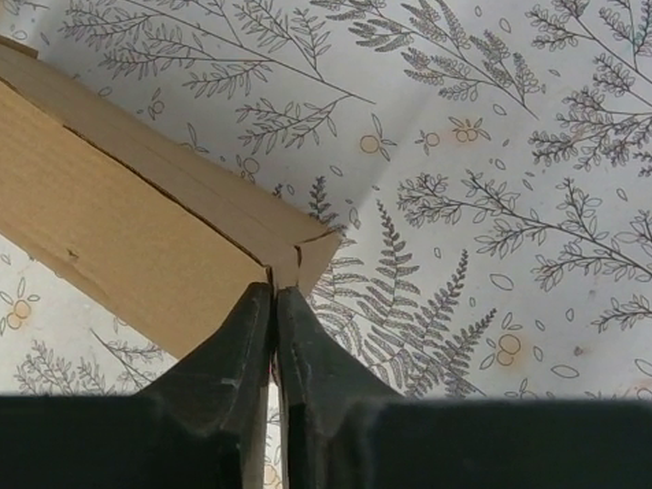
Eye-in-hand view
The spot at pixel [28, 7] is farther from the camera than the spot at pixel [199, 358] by 198 mm.
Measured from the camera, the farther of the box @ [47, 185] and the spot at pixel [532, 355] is the spot at pixel [532, 355].
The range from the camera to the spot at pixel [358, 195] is 271 mm.
